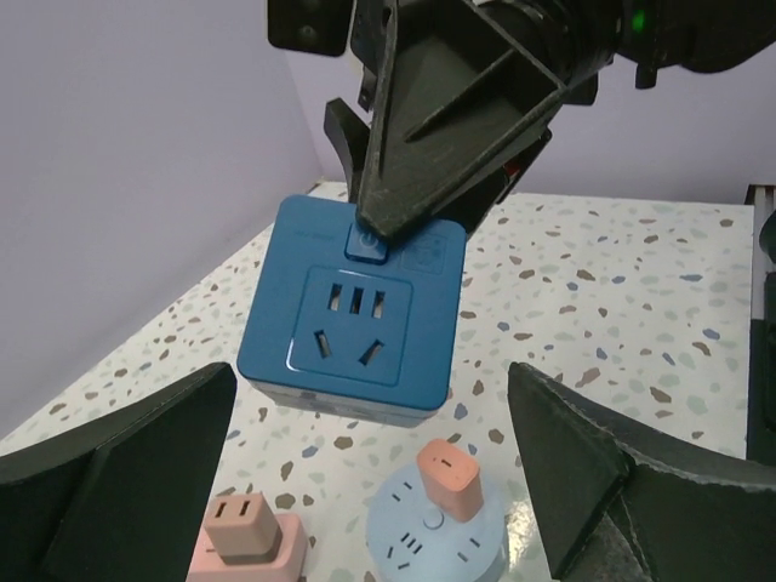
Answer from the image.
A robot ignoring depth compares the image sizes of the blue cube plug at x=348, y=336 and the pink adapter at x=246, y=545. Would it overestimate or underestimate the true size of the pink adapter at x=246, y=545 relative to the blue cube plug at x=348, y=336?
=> underestimate
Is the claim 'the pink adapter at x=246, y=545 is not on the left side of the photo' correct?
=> no
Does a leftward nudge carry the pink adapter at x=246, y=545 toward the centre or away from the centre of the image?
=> away from the centre
